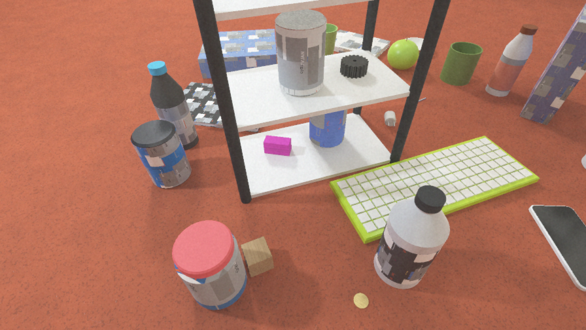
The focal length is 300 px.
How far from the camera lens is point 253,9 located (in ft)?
1.060

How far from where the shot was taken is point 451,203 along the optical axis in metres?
0.499

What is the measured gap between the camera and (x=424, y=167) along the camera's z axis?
0.559 metres

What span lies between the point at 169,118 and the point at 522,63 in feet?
2.594

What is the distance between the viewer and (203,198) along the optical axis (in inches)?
21.25

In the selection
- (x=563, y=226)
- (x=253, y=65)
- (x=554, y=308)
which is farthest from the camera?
(x=253, y=65)

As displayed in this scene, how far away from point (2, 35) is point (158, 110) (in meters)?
1.080

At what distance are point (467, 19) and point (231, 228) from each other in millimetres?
1174

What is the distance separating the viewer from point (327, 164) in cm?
58.1

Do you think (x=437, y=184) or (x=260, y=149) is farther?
(x=260, y=149)

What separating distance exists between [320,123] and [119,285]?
0.422 m

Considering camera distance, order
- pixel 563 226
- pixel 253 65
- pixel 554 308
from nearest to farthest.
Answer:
pixel 554 308 → pixel 563 226 → pixel 253 65

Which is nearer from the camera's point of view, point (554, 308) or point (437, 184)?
point (554, 308)

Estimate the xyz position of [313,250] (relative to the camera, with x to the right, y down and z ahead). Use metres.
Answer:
(0.032, 0.133, 0.461)

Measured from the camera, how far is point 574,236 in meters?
0.457

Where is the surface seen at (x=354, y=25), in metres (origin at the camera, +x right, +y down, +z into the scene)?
(0.231, -0.521, 1.104)

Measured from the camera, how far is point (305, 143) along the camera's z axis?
62.6 cm

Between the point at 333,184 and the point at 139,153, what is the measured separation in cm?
33.7

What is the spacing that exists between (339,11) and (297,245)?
107.6 cm

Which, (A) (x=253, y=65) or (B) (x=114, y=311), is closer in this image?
(B) (x=114, y=311)

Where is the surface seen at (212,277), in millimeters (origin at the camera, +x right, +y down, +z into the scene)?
(-93, 129, 340)

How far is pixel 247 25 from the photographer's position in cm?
112.6

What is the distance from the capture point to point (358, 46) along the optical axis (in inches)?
36.95
